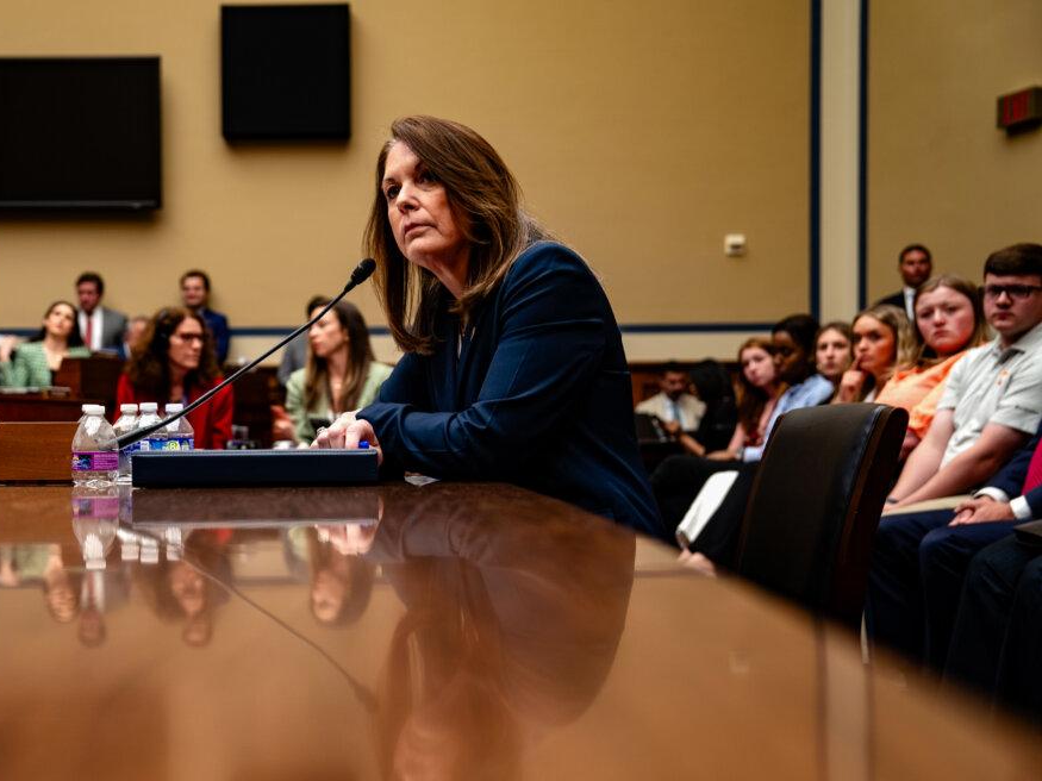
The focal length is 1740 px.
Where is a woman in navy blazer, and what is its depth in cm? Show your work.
Pixel: (493, 336)
Edges: (393, 127), (628, 524)
Size in pixels = sqrt((628 - 393)^2 + (524 - 127)^2) = 461 px
Actual size ≈ 93.6 cm
Distance from the camera = focal length * actual size / size in pixels = 1740 * 93.6 / 461 = 353.3 cm
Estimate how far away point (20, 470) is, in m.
3.550
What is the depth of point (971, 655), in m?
4.345
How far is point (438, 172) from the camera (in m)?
3.698
